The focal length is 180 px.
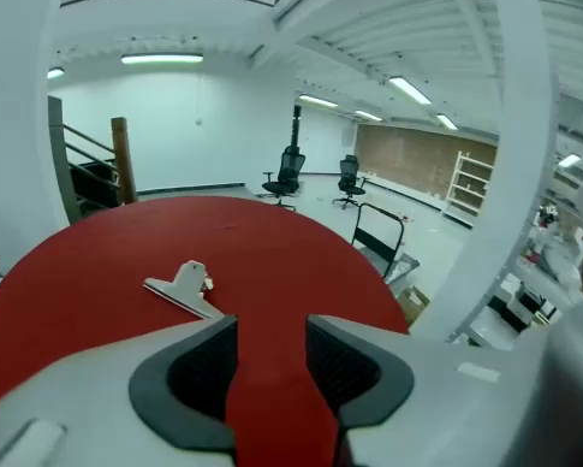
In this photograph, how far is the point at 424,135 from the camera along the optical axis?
14.439ft

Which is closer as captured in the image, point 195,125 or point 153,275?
point 153,275

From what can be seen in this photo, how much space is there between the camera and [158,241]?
402 millimetres

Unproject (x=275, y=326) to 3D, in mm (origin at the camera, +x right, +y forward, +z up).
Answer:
(-22, 266, -146)

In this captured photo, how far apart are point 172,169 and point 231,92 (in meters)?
1.770

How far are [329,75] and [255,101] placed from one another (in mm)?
1663

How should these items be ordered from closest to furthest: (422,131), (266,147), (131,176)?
(131,176), (266,147), (422,131)

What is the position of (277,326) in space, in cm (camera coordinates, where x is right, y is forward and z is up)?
(-2.1, 26.6, -14.7)

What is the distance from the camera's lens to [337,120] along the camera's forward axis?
5077mm

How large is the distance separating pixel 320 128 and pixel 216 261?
574.6 centimetres

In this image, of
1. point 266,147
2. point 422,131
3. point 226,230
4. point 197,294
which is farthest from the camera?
point 422,131

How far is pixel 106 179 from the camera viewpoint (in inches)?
56.69

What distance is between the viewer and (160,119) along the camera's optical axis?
2.266m

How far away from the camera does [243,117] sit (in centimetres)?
299.7

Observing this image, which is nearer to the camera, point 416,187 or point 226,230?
point 226,230

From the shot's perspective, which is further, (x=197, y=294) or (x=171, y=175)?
(x=171, y=175)

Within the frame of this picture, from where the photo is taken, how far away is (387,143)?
16.590ft

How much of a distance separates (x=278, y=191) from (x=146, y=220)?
258.4 cm

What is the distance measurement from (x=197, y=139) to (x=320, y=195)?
3.051 m

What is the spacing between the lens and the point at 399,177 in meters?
5.181

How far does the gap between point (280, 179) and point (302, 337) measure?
3114mm

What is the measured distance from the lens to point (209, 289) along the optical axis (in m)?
0.300

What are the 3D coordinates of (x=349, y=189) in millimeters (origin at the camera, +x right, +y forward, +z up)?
(1292, 3931, 971)
